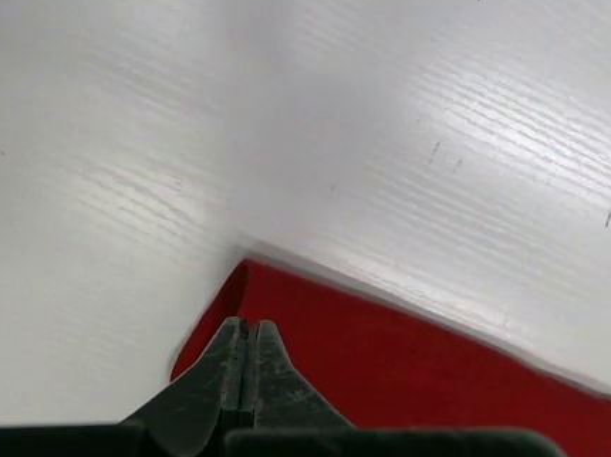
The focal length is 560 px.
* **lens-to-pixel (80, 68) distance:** 19.5 centimeters
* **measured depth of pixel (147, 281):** 22.7 centimeters
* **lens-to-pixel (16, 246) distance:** 21.6 centimeters
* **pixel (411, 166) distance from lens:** 21.8 centimeters
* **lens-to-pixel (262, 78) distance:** 20.1 centimeters
